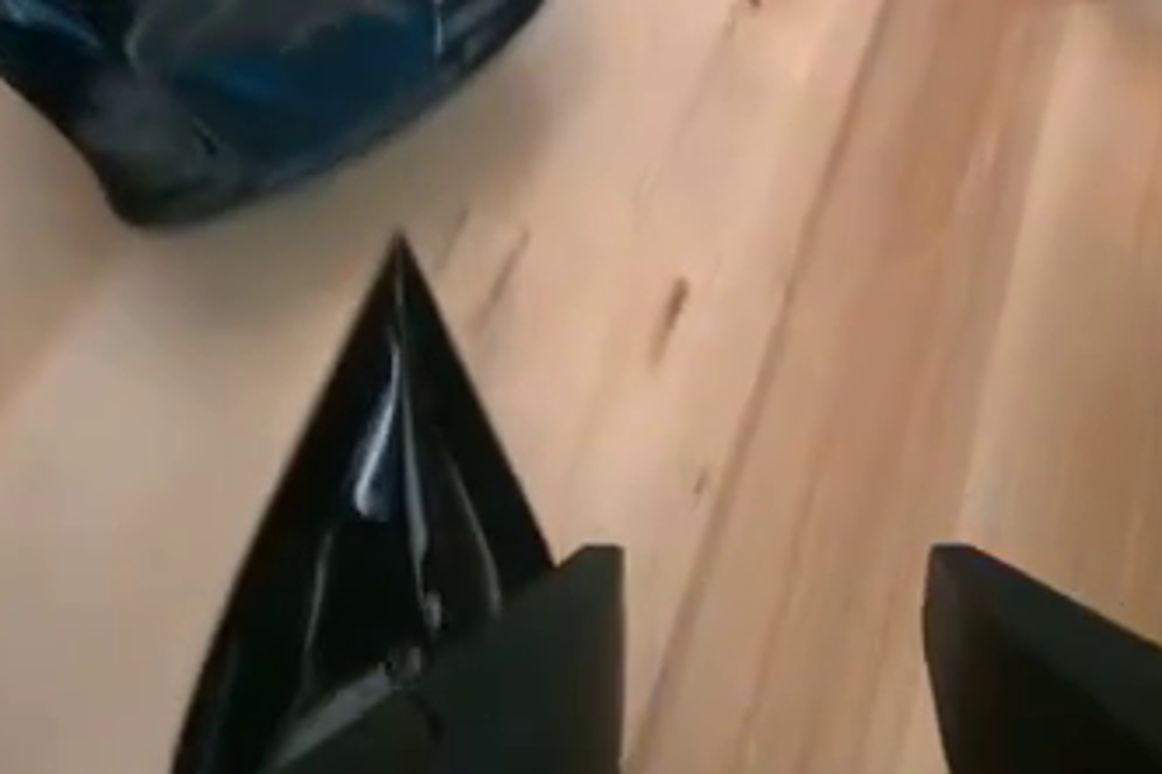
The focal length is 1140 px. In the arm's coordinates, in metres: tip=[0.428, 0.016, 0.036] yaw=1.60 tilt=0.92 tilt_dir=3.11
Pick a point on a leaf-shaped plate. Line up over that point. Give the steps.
Leaf-shaped plate: pixel (376, 555)
Going straight down, the gripper lands at: (730, 741)
Error right in the picture ≈ -0.047 m
Error up in the picture ≈ 0.020 m
Picture right, in the arm's axes = (cos(yaw), sin(yaw)) = (cos(1.60), sin(1.60)) = (-0.029, 1.000)
Picture up, in the arm's axes = (-sin(yaw), cos(yaw)) = (-1.000, -0.029)
Move = error right * picture right + error up * picture up = -0.047 * (-0.029, 1.000) + 0.020 * (-1.000, -0.029) = (-0.019, -0.048) m
Goal = tip + move = (0.428, 0.016) + (-0.019, -0.048) = (0.409, -0.032) m
Distance to move = sqrt((-0.019)^2 + (-0.048)^2) = 0.052 m
Lined up before moving (within 0.02 m)? 0.052 >= 0.02, so no
